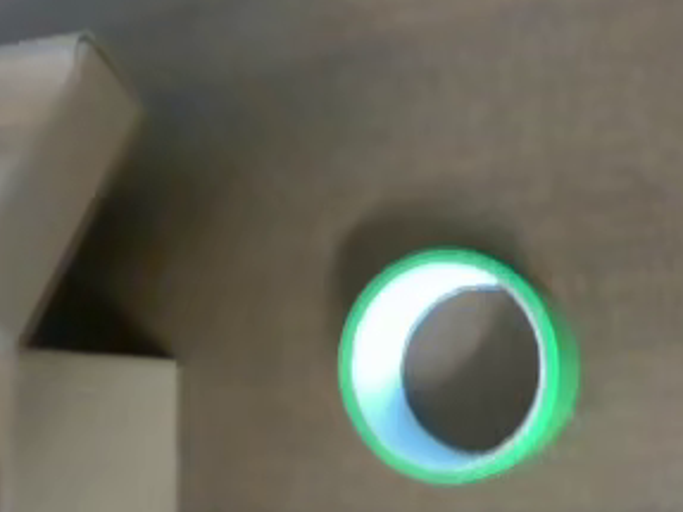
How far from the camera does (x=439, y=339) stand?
1.141 feet

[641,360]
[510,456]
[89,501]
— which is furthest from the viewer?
[89,501]

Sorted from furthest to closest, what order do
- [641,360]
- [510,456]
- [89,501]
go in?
[89,501]
[641,360]
[510,456]

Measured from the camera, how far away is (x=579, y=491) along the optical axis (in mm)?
310

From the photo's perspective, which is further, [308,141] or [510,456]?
[308,141]

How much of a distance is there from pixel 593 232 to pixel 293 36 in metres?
0.185

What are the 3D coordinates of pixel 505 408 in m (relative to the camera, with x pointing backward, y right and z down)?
(-0.329, 0.072, 0.067)

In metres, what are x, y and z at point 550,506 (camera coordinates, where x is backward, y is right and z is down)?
(-0.314, 0.089, 0.107)

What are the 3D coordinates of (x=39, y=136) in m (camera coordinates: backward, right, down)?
(-0.361, -0.127, -0.050)

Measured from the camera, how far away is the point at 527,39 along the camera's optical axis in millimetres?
352

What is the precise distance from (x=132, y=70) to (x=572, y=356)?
0.288 metres

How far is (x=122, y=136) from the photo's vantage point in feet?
1.313

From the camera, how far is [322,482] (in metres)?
0.363

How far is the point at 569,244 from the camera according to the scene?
0.328 meters

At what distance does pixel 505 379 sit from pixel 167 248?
19.3 centimetres

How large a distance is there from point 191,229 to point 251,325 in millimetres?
62

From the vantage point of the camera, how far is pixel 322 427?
0.367 metres

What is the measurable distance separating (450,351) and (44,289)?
17.4 cm

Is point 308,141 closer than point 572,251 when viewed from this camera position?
No

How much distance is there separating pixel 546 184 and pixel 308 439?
163 millimetres

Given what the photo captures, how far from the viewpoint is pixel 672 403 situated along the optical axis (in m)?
0.298

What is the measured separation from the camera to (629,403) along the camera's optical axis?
0.306m
